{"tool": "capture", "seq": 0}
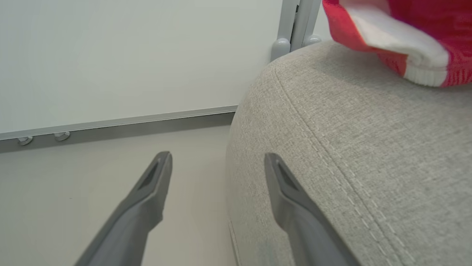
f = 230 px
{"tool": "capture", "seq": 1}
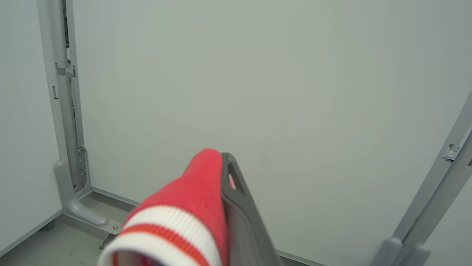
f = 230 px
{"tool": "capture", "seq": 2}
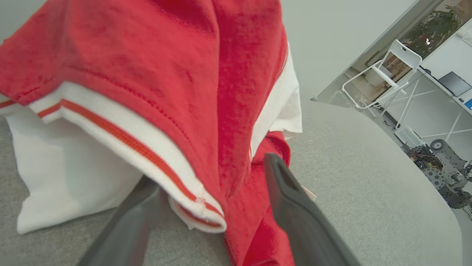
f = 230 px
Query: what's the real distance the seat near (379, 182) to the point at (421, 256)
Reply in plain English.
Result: It's about 12.8 centimetres.
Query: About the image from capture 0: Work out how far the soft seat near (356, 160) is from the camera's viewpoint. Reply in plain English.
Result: I'd say 13.7 centimetres.
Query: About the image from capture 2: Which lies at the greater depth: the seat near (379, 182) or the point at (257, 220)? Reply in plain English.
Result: The more distant is the seat near (379, 182).
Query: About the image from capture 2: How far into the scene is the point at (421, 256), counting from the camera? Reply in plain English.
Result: The camera is 35.9 centimetres from the point at (421, 256).
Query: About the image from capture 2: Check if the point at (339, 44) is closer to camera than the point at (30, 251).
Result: no
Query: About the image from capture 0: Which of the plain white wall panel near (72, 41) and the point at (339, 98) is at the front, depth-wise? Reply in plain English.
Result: The point at (339, 98) is closer to the camera.
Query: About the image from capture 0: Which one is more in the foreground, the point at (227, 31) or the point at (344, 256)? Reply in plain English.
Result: The nearer one is the point at (344, 256).
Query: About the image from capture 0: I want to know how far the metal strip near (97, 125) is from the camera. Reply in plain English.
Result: Maybe 53.1 centimetres.
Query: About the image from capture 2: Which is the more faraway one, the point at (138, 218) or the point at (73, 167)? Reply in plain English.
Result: The point at (73, 167).
